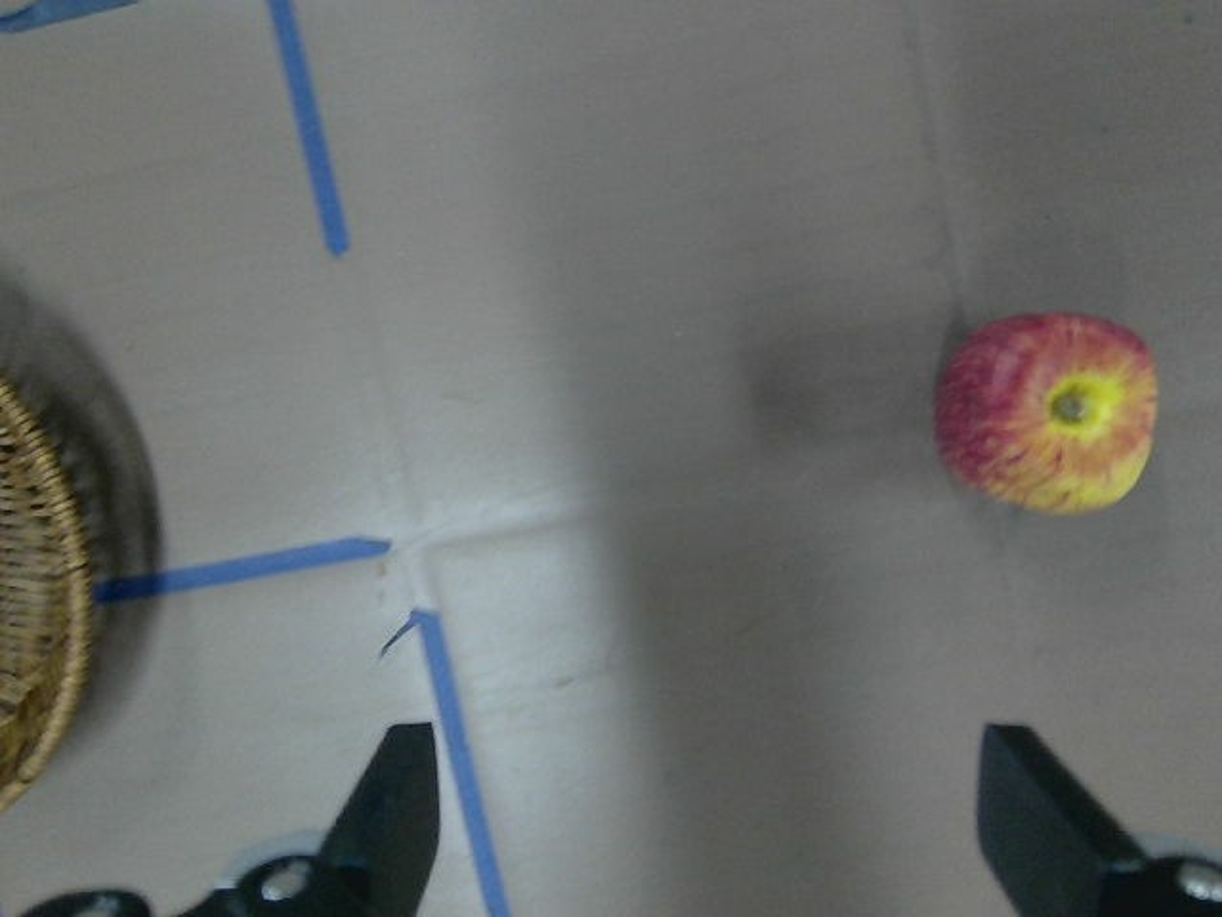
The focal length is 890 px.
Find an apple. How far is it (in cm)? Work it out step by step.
Pixel: (1045, 409)
Opposite edges: (1046, 314), (1046, 511)
Size in pixels = 511 − 314 = 197 px
Real size ≈ 6.6 cm
Distance from the camera = focal length × real size ÷ size in pixels = 890 × 6.6 ÷ 197 = 29.8 cm
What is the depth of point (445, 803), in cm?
38.6
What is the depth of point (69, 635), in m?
0.339
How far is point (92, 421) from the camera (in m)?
0.373
